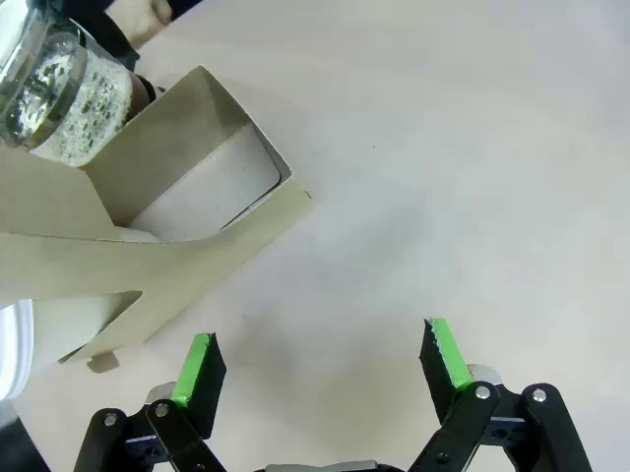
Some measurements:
**the point at (321,142) further from lens than the point at (114,334)
(yes/no)**
Yes.

**How far is it from the point at (305,331) over to the point at (187,239)? Use a full sentence.**
The point at (305,331) and the point at (187,239) sit about 11.1 centimetres from each other.

**How far back from the lens is the point at (305,331)? Use a full sentence.**
In camera coordinates, the point at (305,331) has a depth of 24.1 centimetres.

**What's the z-distance of the point at (208,344) from the camera? Use a full sentence.**
The point at (208,344) appears at a camera distance of 12.4 centimetres.

**ok so the point at (319,15) and the point at (226,107), which one is further away from the camera in this shot
Use a full sentence.**
Comparing the point at (226,107) and the point at (319,15), the more distant object is the point at (319,15).

**In this picture, how far from the camera is the point at (187,239)? Use a full sentence.**
Along the camera's viewing axis, the point at (187,239) is 25.7 centimetres out.

